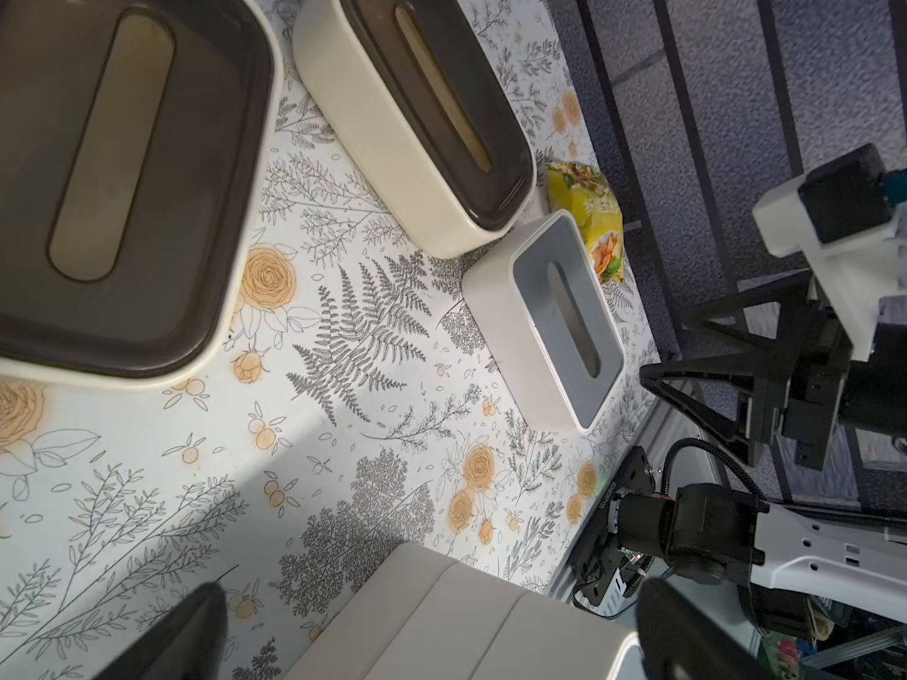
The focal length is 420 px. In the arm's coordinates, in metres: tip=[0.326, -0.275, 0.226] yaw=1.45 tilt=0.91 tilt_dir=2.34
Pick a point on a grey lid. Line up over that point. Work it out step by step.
Grey lid: at (54, 216)
Where the gripper would land: (212, 504)
Gap right in the picture ≈ -0.082 m
Gap up in the picture ≈ 0.114 m
Picture right, in the arm's axes = (cos(yaw), sin(yaw)) = (cos(1.45), sin(1.45)) = (0.121, 0.993)
Picture up, in the arm's axes = (-sin(yaw), cos(yaw)) = (-0.993, 0.121)
Move = gap right × picture right + gap up × picture up = -0.082 × (0.121, 0.993) + 0.114 × (-0.993, 0.121) = (-0.123, -0.068) m
New position = tip + move = (0.326, -0.275) + (-0.123, -0.068) = (0.203, -0.343) m
Distance to move = √((-0.123)² + (-0.068)²) = 0.141 m
Lined up before moving (within 0.02 m)? 0.141 ≥ 0.02, so no
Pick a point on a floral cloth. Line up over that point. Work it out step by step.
Floral cloth: at (25, 514)
Where the gripper would land: (212, 504)
Gap right in the picture ≈ -0.082 m
Gap up in the picture ≈ 0.002 m
Picture right, in the arm's axes = (cos(yaw), sin(yaw)) = (cos(1.45), sin(1.45)) = (0.121, 0.993)
Picture up, in the arm's axes = (-sin(yaw), cos(yaw)) = (-0.993, 0.121)
Move = gap right × picture right + gap up × picture up = -0.082 × (0.121, 0.993) + 0.002 × (-0.993, 0.121) = (-0.012, -0.081) m
New position = tip + move = (0.326, -0.275) + (-0.012, -0.081) = (0.314, -0.356) m
Distance to move = √((-0.012)² + (-0.081)²) = 0.082 m
Lined up before moving (within 0.02 m)? 0.082 ≥ 0.02, so no
